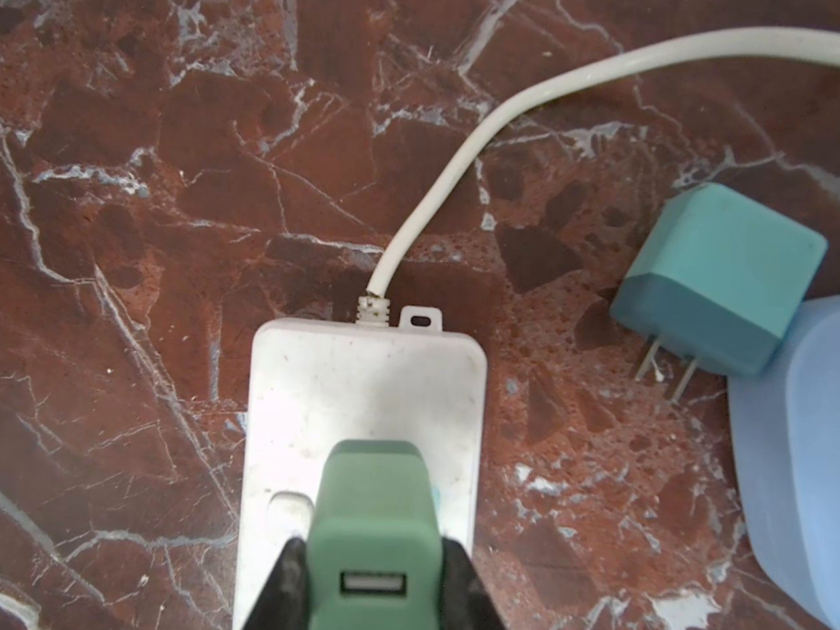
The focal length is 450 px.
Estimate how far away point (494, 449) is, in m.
0.169
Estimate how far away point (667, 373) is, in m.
0.161
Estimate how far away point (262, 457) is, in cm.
15.0
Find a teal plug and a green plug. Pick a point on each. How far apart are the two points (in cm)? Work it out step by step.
Teal plug: at (724, 267), depth ≈ 13.5 cm
Green plug: at (372, 555), depth ≈ 7.8 cm
Gap in the image plane ≈ 11.9 cm
Depth gap = 13.5 - 7.8 = 5.7 cm
Total distance = sqrt(gap in the image plane^2 + depth gap^2) = sqrt(11.9^2 + 5.7^2) = 13.2 cm
